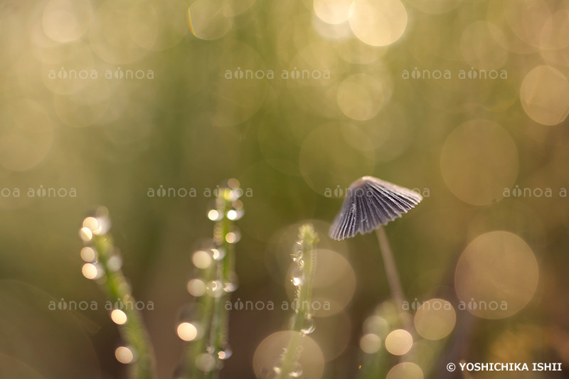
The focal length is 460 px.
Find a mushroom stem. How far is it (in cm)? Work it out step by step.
Position in the image: (391, 271)
Edge pixels: (379, 227), (407, 329)
Size in the image = sqrt((407 - 379)^2 + (329 - 227)^2) = 106 px
True size ≈ 1.4 cm
Distance from the camera = focal length * true size / size in the image = 460 * 1.4 / 106 = 6.1 cm
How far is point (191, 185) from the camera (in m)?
0.09
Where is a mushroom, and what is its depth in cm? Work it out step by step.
Position in the image: (371, 217)
Edge pixels: (365, 176), (398, 306)
Size in the image = sqrt((398 - 365)^2 + (306 - 176)^2) = 134 px
True size ≈ 1.8 cm
Distance from the camera = focal length * true size / size in the image = 460 * 1.8 / 134 = 6.2 cm
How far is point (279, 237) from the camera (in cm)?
9.0
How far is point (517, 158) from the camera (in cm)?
8.8
